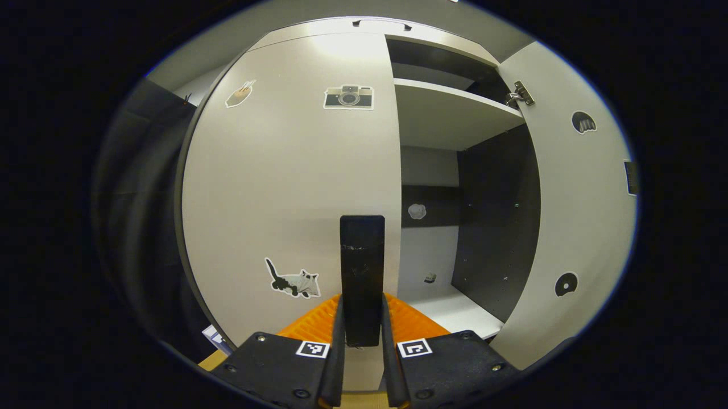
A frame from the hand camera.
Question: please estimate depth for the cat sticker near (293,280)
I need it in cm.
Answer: about 15.5cm

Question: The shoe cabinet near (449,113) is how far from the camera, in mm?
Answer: about 242mm

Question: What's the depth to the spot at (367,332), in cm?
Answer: about 12.4cm

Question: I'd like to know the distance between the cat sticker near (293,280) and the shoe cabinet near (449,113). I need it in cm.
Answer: about 34.6cm

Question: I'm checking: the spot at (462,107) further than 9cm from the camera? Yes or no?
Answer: yes

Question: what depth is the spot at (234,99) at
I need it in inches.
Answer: about 5.9in

